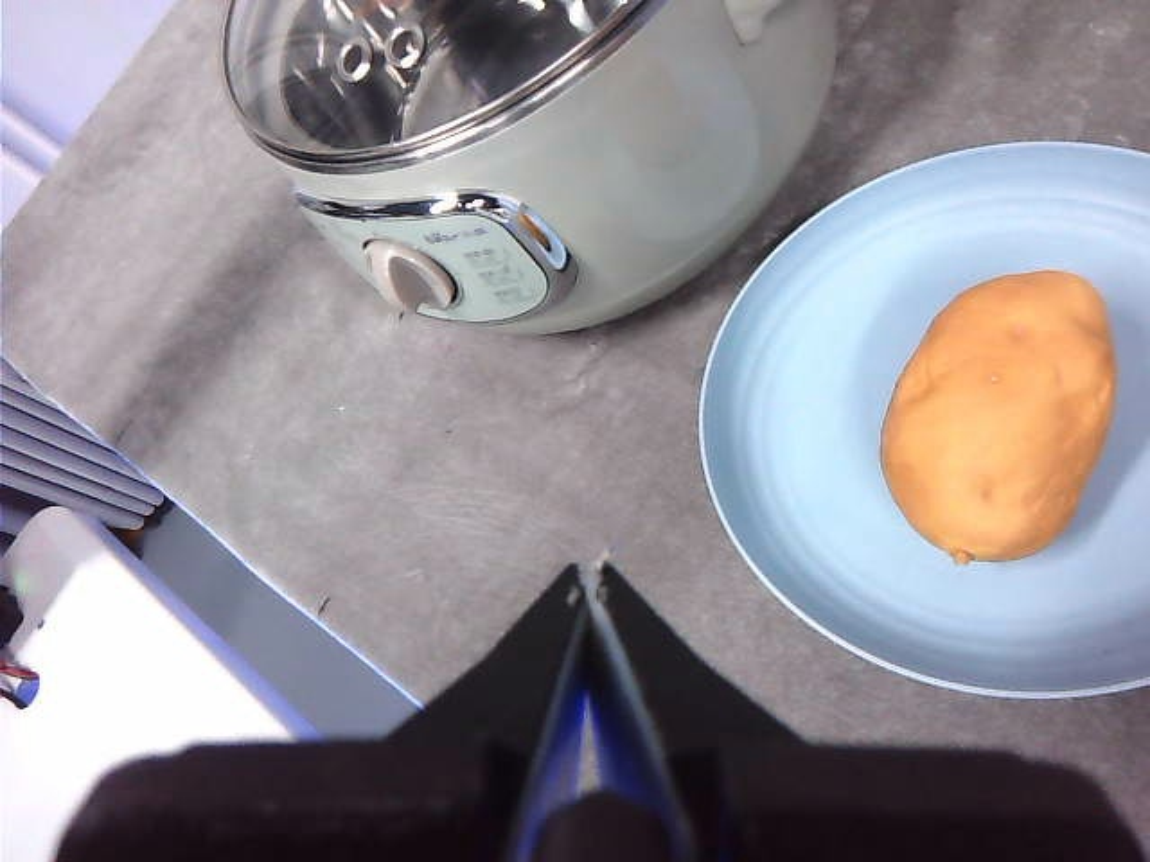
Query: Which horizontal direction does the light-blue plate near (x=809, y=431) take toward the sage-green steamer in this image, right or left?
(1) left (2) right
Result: 1
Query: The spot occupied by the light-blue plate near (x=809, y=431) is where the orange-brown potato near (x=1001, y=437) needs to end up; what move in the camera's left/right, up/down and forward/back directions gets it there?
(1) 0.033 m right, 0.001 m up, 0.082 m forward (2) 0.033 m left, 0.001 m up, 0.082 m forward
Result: 2
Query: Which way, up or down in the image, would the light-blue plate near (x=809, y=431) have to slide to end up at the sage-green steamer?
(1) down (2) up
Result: 2
